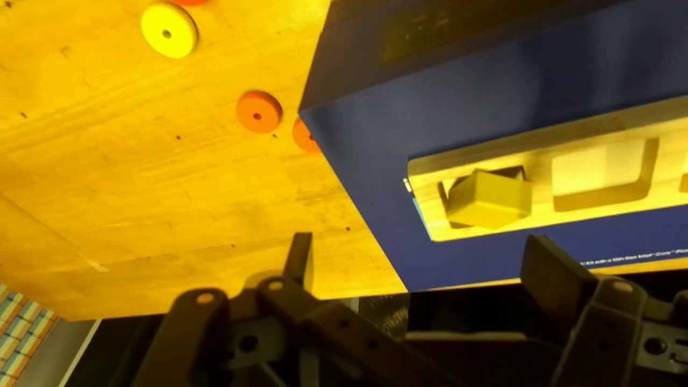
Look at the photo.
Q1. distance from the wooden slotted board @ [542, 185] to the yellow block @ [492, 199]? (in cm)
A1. Looks like 3.2 cm.

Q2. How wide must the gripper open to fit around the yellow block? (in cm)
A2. Close to 3.8 cm.

